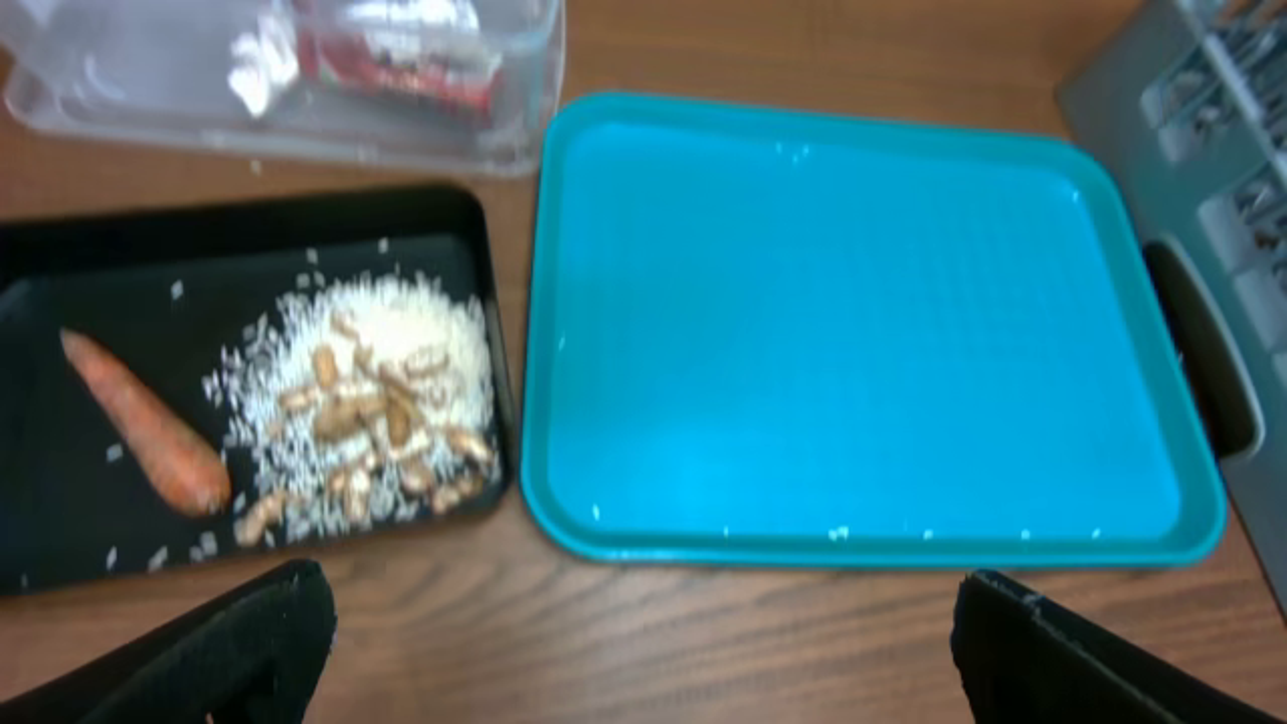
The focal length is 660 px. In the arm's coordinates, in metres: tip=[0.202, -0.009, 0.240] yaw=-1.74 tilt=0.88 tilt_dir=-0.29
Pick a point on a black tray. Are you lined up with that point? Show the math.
Black tray: at (91, 270)
Spot straight below the gripper: (567, 632)
Error right in the image ≈ -0.271 m
Error up in the image ≈ 0.179 m
Image right, in the arm's axes = (cos(yaw), sin(yaw)) = (cos(-1.74), sin(-1.74)) = (-0.168, -0.986)
Image up, in the arm's axes = (-sin(yaw), cos(yaw)) = (0.986, -0.168)
Move = error right × image right + error up × image up = -0.271 × (-0.168, -0.986) + 0.179 × (0.986, -0.168) = (0.222, 0.237) m
New position = tip + move = (0.202, -0.009) + (0.222, 0.237) = (0.424, 0.228) m
Length of the move = √(0.222² + 0.237²) = 0.325 m
Lined up (within 0.02 m)? 0.325 ≥ 0.02, so no
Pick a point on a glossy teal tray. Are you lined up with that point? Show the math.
Glossy teal tray: at (855, 381)
Spot straight below the gripper: (567, 632)
Error right in the image ≈ 0.165 m
Error up in the image ≈ 0.144 m
Image right, in the arm's axes = (cos(yaw), sin(yaw)) = (cos(-1.74), sin(-1.74)) = (-0.168, -0.986)
Image up, in the arm's axes = (-sin(yaw), cos(yaw)) = (0.986, -0.168)
Move = error right × image right + error up × image up = 0.165 × (-0.168, -0.986) + 0.144 × (0.986, -0.168) = (0.114, -0.187) m
New position = tip + move = (0.202, -0.009) + (0.114, -0.187) = (0.316, -0.196) m
Length of the move = √(0.114² + (-0.187)²) = 0.219 m
Lined up (within 0.02 m)? 0.219 ≥ 0.02, so no
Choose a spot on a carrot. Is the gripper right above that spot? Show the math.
Carrot: at (175, 459)
Spot straight below the gripper: (567, 632)
Error right in the image ≈ -0.187 m
Error up in the image ≈ 0.071 m
Image right, in the arm's axes = (cos(yaw), sin(yaw)) = (cos(-1.74), sin(-1.74)) = (-0.168, -0.986)
Image up, in the arm's axes = (-sin(yaw), cos(yaw)) = (0.986, -0.168)
Move = error right × image right + error up × image up = -0.187 × (-0.168, -0.986) + 0.071 × (0.986, -0.168) = (0.101, 0.172) m
New position = tip + move = (0.202, -0.009) + (0.101, 0.172) = (0.303, 0.163) m
Length of the move = √(0.101² + 0.172²) = 0.199 m
Lined up (within 0.02 m)? 0.199 ≥ 0.02, so no
